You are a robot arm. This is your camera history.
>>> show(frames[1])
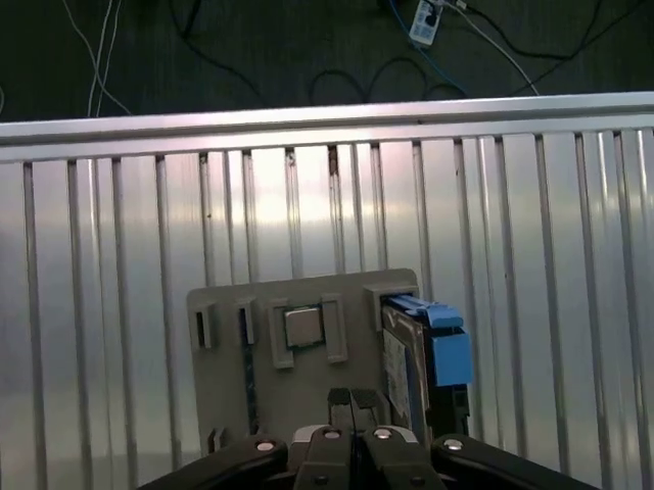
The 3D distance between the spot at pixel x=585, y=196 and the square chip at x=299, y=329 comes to 30.5 cm.
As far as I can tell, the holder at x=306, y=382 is 36.2 cm from the camera.
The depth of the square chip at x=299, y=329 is 35.4 cm.
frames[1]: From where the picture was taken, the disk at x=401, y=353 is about 27.5 cm away.
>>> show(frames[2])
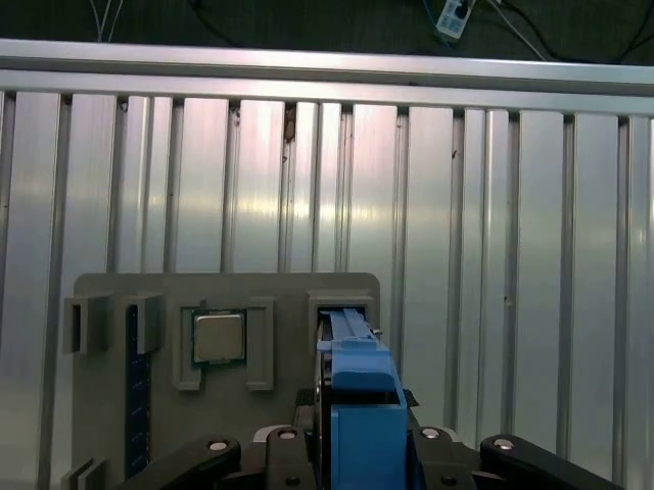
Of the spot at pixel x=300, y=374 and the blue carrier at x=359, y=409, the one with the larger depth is the spot at pixel x=300, y=374.
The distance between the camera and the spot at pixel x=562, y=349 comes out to 28.4 cm.
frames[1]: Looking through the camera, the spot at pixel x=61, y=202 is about 36.7 cm away.
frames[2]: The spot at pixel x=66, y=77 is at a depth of 28.5 cm.
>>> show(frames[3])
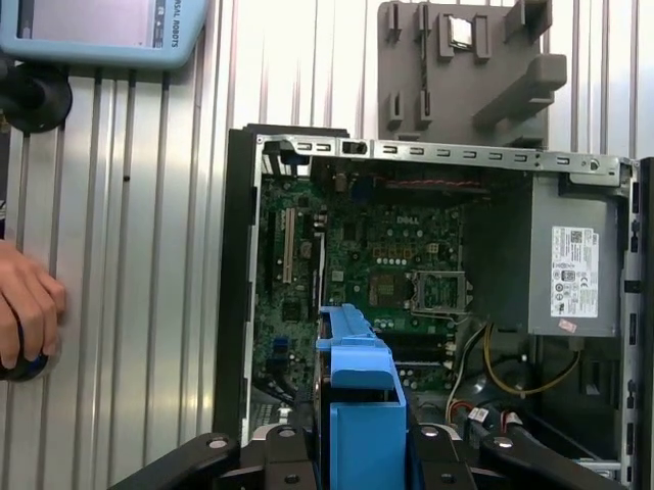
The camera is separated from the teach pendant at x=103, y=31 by 46.2 cm.
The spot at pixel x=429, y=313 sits 47.9 cm from the camera.
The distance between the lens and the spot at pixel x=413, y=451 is 11.2 cm.
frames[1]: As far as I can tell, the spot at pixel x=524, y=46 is 128.1 cm from the camera.
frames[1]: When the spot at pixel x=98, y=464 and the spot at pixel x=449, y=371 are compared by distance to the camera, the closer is the spot at pixel x=449, y=371.
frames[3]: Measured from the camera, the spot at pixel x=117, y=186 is 48.4 cm away.
